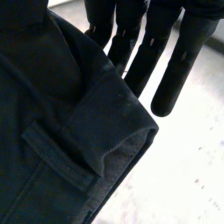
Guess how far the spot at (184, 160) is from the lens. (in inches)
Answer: Depth: 25.1 inches.
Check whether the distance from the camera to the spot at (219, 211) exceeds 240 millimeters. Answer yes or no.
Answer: yes
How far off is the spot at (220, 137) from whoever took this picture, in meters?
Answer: 0.750 meters, roughly.
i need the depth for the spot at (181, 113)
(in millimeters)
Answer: About 778 millimeters from the camera.
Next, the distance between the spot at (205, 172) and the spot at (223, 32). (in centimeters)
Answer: About 95.4 centimeters.
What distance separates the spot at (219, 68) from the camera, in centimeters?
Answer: Maybe 110.3 centimeters.
